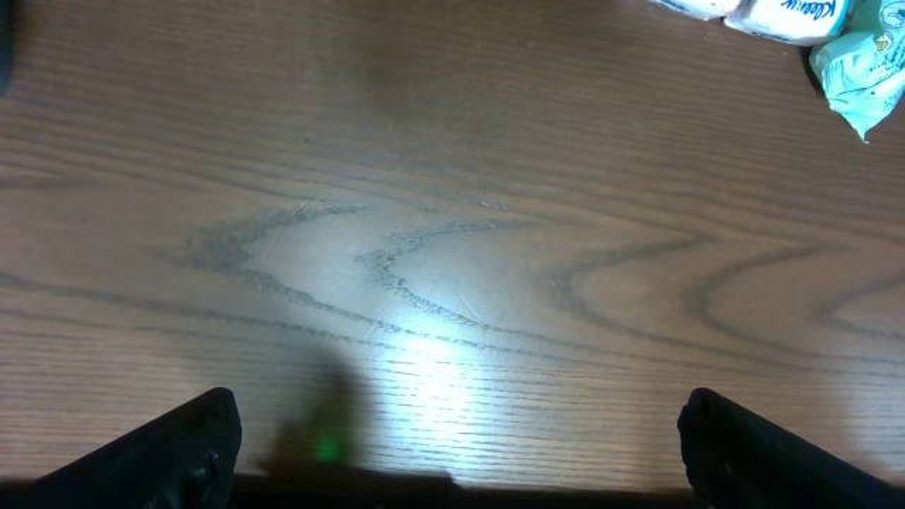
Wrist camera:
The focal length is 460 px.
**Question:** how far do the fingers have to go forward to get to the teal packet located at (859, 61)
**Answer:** It's 7.8 inches.

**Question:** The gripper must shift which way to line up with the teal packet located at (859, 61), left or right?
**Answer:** Right, judging by the image.

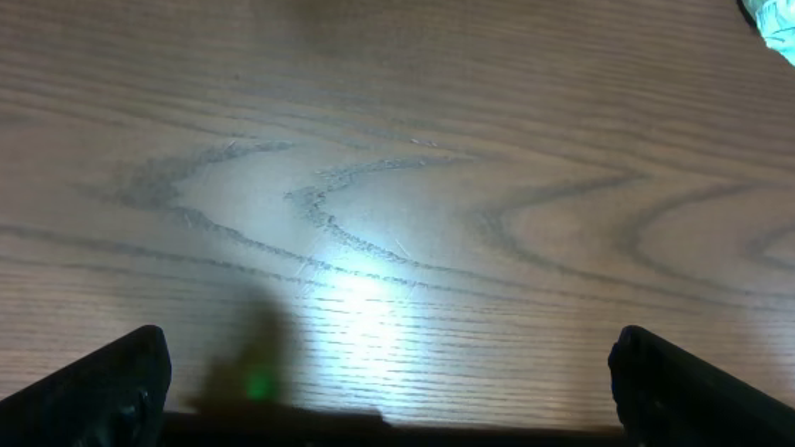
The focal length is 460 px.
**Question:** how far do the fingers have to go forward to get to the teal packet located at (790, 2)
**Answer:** It's 7.7 inches.

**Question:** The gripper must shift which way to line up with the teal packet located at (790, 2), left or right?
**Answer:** Right, judging by the image.

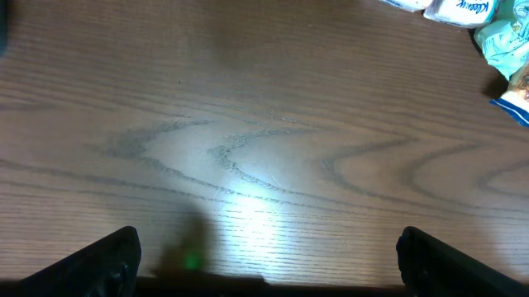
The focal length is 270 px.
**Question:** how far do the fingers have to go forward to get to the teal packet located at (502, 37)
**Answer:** It's 7.7 inches.

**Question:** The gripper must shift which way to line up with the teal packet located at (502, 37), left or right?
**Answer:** Right, judging by the image.

